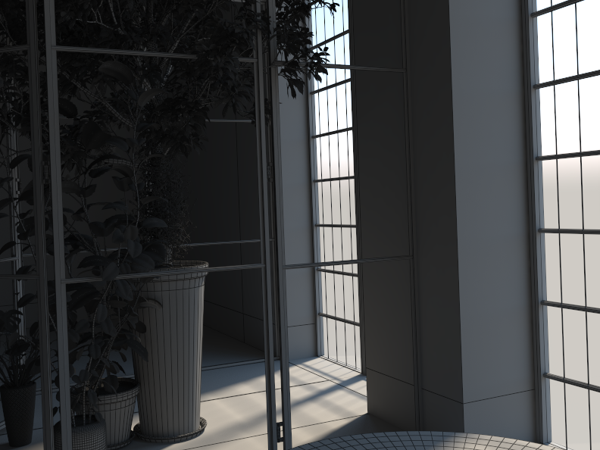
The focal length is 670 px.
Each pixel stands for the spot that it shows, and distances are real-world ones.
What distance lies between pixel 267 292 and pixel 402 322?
1062 mm

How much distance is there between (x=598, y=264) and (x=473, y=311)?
0.70 meters

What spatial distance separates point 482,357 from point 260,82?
6.53 ft

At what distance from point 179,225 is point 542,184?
2.24 m

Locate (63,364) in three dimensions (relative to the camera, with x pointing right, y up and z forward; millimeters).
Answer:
(-1130, -667, 3179)

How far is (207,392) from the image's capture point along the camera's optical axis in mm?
5311

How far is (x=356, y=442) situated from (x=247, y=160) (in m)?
4.26

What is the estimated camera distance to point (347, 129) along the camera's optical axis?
5.81 metres

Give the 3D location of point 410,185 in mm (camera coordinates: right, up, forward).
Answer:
(671, 242, 4098)

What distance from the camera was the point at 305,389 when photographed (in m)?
5.32

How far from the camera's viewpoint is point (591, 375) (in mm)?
3739

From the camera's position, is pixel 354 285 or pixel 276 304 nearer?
pixel 354 285

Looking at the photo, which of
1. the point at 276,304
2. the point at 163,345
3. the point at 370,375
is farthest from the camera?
the point at 276,304

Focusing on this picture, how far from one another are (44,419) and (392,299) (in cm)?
222

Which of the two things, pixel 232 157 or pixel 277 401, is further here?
pixel 232 157

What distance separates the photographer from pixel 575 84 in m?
3.72

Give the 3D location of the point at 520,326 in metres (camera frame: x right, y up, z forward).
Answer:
(1.29, -0.59, 4.01)

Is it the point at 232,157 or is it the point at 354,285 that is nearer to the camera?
the point at 354,285

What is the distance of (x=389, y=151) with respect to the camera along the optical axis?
432cm

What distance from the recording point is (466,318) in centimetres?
382

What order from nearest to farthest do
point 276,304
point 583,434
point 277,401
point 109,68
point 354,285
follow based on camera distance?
point 109,68 < point 583,434 < point 277,401 < point 354,285 < point 276,304

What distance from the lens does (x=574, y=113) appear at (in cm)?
374

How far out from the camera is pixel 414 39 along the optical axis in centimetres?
404
